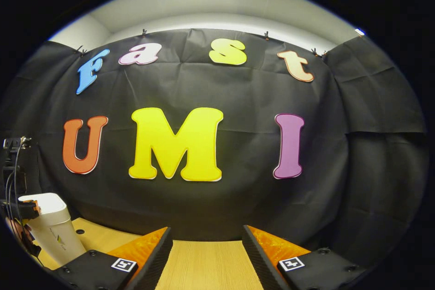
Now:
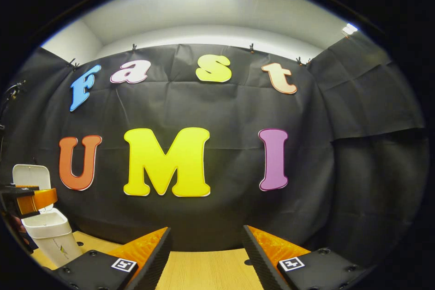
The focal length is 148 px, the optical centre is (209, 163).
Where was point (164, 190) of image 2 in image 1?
[173, 173]
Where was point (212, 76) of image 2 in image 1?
[226, 59]
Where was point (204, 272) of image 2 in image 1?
[208, 263]
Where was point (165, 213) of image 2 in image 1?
[172, 198]
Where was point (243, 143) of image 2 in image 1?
[258, 127]
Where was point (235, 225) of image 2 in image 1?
[244, 214]
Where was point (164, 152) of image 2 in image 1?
[174, 132]
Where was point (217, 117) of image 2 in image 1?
[230, 99]
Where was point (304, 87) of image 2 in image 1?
[321, 76]
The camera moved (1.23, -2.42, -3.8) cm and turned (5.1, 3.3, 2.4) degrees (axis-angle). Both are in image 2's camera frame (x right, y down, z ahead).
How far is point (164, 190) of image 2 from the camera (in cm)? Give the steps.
Match in image 1: (173, 173)
Lens distortion: too large to triangulate
Estimated depth ≈ 54.8 cm
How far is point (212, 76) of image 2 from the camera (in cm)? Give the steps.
Match in image 1: (226, 59)
Lens distortion: too large to triangulate
Estimated depth ≈ 66.5 cm
